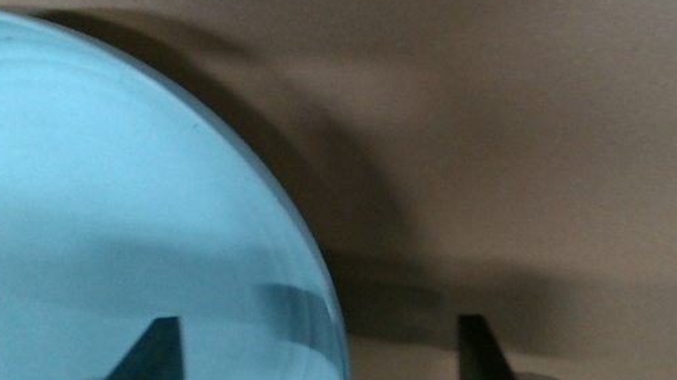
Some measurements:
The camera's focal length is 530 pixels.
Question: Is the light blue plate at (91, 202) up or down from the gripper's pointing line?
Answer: Up.

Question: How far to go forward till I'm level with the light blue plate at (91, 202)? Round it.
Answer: 0.01 meters.

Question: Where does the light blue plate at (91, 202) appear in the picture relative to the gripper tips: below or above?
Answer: Above.

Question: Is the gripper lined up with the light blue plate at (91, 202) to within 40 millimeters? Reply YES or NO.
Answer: NO.

